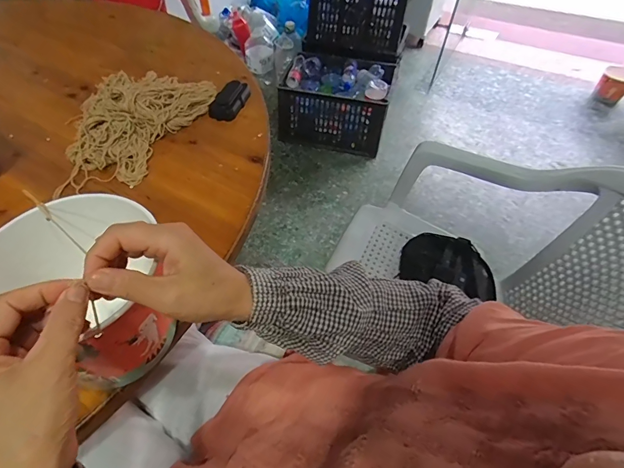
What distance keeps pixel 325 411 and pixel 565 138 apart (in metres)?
2.082

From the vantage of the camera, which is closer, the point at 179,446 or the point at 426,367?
the point at 426,367

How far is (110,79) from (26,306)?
644 millimetres

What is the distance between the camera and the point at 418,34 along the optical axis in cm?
247.3

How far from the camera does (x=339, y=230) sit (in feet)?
4.970

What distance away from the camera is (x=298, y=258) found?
1420mm

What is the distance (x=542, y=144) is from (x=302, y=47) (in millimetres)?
1264

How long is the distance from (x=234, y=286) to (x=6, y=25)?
3.558 feet

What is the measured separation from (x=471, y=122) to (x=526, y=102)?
40.0 centimetres

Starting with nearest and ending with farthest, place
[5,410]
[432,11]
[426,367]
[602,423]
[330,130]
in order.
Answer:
[5,410], [602,423], [426,367], [330,130], [432,11]

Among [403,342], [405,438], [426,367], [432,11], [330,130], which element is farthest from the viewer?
[432,11]

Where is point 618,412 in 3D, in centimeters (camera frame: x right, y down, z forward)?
(16.1, 9.4, 21.3)

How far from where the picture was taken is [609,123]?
2067 millimetres

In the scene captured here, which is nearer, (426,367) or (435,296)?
(426,367)

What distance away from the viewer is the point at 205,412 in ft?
1.711

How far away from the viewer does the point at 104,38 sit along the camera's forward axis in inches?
33.89

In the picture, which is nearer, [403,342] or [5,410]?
[5,410]

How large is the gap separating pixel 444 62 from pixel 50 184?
2.348m

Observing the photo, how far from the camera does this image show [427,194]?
1671 mm

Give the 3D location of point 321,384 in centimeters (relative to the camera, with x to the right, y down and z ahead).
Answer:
(1.1, 18.8, 47.0)

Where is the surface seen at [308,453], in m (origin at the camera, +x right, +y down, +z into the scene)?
(-0.004, 0.204, 0.350)

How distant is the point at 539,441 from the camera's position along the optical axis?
0.226 meters

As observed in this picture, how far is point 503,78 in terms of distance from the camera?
7.471 ft
